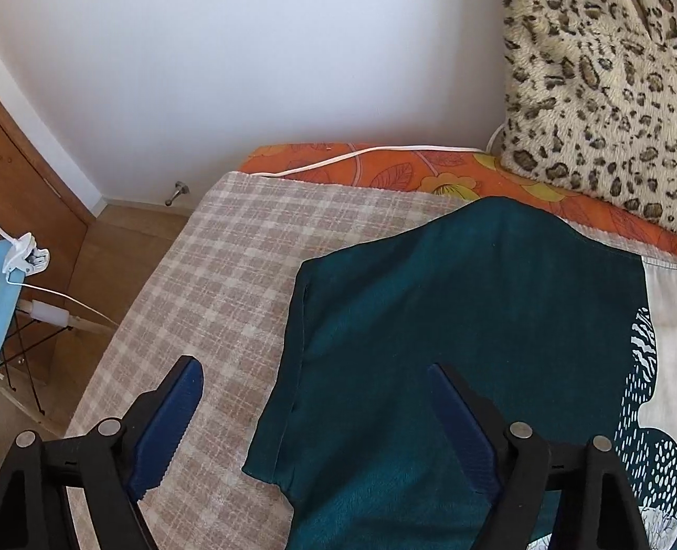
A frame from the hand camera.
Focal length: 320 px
far object the sleeve seen at (304, 365) vs the point at (55, 362)	point at (55, 362)
far object the point at (455, 149) vs the point at (366, 386)	point at (455, 149)
far object the point at (232, 433) vs the point at (415, 97)	point at (415, 97)
far object the point at (257, 171) vs the point at (166, 180)	point at (166, 180)
the sleeve seen at (304, 365)–the point at (232, 433) distance (millimeters)	82
